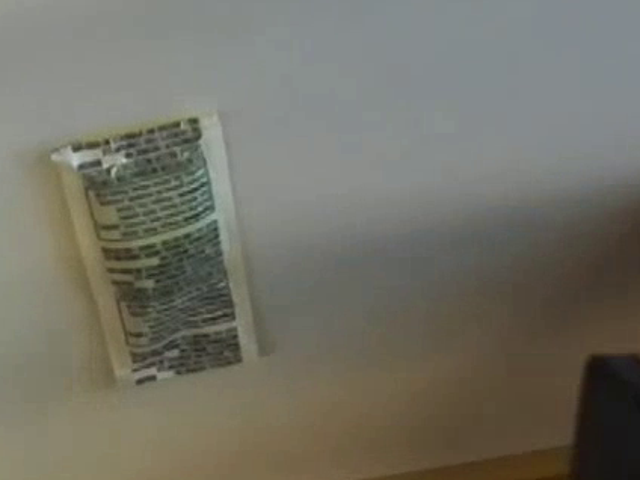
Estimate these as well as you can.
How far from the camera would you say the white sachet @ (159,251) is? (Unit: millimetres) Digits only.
256

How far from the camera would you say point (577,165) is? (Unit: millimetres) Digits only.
270

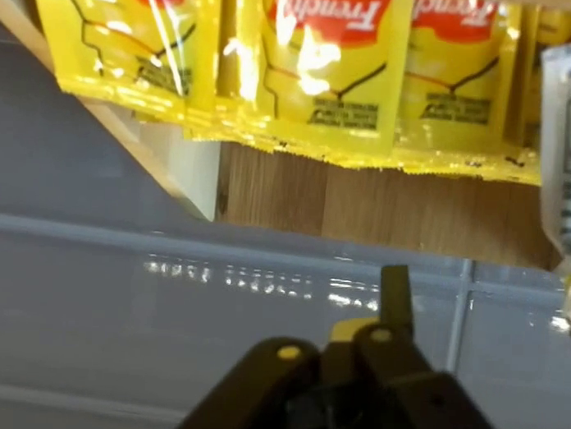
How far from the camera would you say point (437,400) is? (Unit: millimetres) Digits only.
93

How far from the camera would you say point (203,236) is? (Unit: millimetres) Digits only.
352

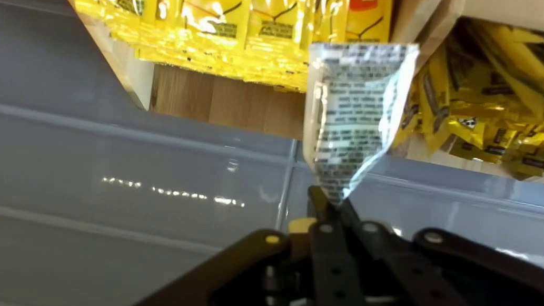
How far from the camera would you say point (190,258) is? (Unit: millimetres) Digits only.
395

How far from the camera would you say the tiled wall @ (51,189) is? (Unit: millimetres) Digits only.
381

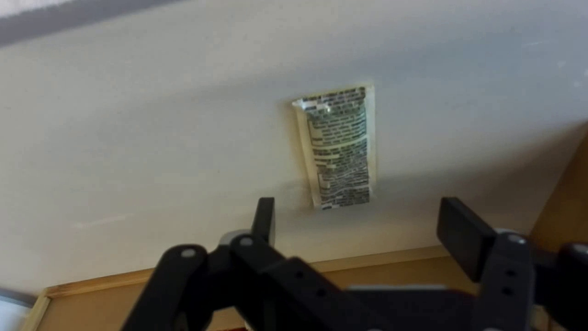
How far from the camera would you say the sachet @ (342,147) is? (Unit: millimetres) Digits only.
167

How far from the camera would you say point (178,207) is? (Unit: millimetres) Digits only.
195

